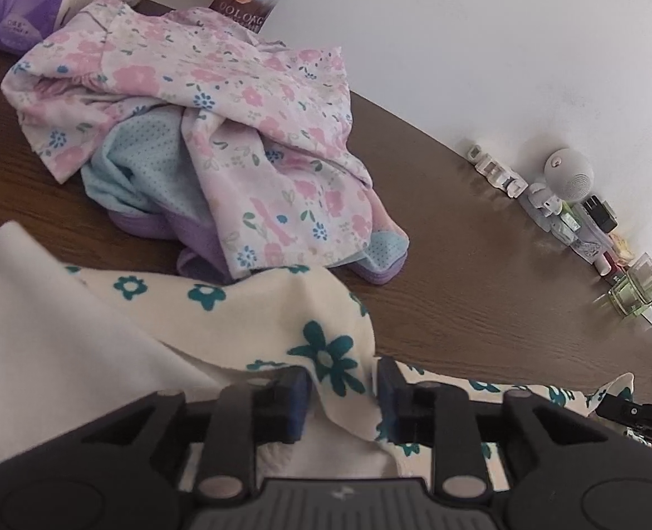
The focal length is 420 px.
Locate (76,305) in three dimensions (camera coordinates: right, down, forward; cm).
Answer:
(-8.3, 1.3, 11.8)

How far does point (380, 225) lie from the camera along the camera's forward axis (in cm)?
26.4

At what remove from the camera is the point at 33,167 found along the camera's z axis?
0.161 metres

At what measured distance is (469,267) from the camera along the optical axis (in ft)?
1.138

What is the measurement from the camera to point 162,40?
223mm

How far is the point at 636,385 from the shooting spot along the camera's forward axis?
17.93 inches

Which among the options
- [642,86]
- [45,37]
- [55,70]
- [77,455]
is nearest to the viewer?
[77,455]

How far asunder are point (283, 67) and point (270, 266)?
0.726ft

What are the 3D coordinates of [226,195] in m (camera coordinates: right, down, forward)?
(-0.041, -0.028, 0.166)

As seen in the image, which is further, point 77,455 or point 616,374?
point 616,374

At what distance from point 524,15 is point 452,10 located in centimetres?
10.5

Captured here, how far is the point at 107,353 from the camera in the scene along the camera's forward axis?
0.385ft

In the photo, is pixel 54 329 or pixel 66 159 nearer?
pixel 54 329

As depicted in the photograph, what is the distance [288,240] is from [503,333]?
0.213m

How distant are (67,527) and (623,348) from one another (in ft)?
2.260

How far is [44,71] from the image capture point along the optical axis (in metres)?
0.144

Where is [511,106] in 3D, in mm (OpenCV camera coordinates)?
(269, -232, 528)

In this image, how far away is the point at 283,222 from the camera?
7.84 inches

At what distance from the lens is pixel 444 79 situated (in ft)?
1.616

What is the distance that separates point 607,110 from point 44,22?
2.400 feet

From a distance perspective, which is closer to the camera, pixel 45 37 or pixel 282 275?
pixel 282 275

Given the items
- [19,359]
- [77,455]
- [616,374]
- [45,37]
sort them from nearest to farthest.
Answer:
[77,455]
[19,359]
[45,37]
[616,374]

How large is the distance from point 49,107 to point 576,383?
0.453 meters
